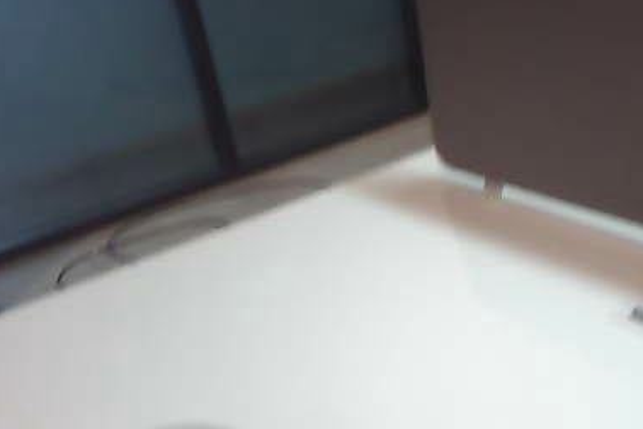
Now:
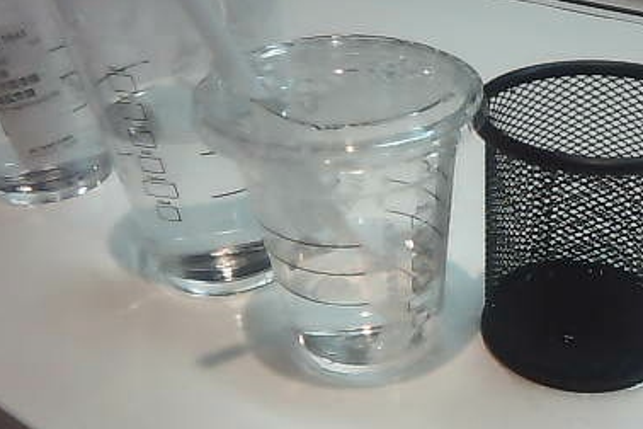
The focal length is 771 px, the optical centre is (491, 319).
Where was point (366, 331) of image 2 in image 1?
out of view
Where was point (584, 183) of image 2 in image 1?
out of view
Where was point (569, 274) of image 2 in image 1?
out of view
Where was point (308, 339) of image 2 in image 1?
out of view
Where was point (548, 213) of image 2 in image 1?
out of view
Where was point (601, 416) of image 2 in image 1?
out of view
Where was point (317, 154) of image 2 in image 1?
out of view
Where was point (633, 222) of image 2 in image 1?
out of view
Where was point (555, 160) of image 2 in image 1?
out of view
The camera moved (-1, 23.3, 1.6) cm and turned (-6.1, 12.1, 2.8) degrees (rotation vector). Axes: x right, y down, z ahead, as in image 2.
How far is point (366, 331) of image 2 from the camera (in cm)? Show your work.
In image 1: out of view, so can't triangulate
Depth ≈ 29.0 cm
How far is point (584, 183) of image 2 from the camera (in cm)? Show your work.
In image 1: out of view, so can't triangulate
Depth ≈ 24.7 cm
